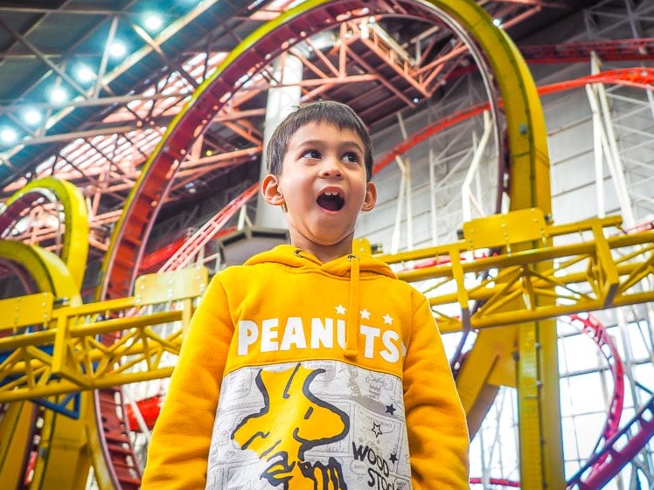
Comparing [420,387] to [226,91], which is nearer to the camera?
[420,387]

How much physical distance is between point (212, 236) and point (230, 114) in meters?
4.13

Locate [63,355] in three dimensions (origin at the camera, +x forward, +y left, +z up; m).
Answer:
(6.49, 2.84, -1.20)

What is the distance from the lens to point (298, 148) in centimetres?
156

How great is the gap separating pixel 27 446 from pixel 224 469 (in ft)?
25.1

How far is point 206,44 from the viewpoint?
563 inches

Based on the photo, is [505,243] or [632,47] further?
[632,47]

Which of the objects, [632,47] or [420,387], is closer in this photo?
[420,387]

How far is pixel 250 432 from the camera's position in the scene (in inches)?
49.3

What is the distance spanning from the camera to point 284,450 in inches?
47.1

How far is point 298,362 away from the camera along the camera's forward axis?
1.35 metres

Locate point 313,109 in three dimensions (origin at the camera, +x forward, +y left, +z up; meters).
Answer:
(1.61, 0.04, 0.37)

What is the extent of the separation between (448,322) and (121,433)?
4.57 m

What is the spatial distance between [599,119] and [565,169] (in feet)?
5.78

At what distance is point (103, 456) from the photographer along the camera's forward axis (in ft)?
24.2

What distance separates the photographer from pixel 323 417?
4.11 ft

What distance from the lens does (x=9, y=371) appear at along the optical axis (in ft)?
24.0

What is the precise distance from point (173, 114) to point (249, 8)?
3731mm

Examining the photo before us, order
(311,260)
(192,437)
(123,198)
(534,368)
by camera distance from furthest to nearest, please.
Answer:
(123,198)
(534,368)
(311,260)
(192,437)

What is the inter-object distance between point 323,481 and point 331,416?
0.45ft

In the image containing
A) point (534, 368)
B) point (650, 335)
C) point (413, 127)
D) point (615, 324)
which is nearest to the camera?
point (534, 368)

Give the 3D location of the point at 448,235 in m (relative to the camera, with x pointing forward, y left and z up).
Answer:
(15.15, -3.09, 0.24)

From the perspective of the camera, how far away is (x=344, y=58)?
15.4 metres
